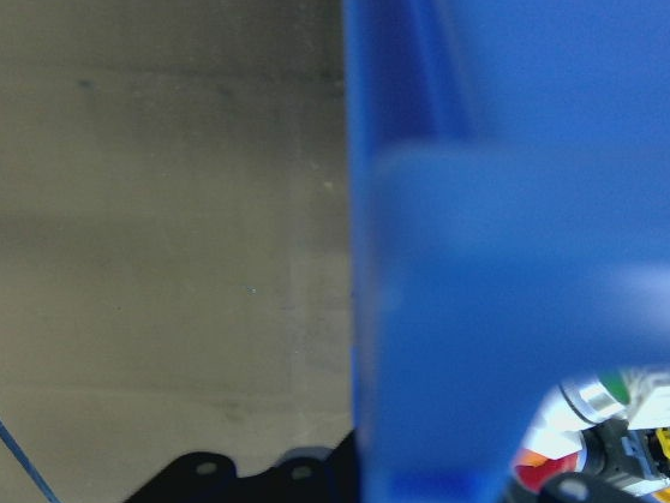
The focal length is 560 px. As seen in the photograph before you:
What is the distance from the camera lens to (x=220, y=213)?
285 millimetres

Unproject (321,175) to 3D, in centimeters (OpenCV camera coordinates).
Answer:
(-0.7, -3.7, 26.9)

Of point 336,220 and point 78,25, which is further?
point 336,220

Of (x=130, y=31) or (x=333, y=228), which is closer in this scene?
(x=130, y=31)

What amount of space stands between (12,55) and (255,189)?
0.375 ft

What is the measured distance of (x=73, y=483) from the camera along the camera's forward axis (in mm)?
499

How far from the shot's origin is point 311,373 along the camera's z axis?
0.381 metres

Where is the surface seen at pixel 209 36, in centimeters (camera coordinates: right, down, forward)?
(-5.0, -8.6, 22.4)

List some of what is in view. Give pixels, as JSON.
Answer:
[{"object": "blue wall", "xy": [440, 259]}]

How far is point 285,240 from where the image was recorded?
298 mm

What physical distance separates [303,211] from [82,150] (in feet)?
0.352

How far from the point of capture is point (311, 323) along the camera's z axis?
345mm

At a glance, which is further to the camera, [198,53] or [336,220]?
[336,220]

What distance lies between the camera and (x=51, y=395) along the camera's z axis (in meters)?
0.402

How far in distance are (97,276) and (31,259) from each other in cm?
3.5

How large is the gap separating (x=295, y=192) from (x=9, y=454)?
36.8cm

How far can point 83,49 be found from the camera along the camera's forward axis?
8.98 inches

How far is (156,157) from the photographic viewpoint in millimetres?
263
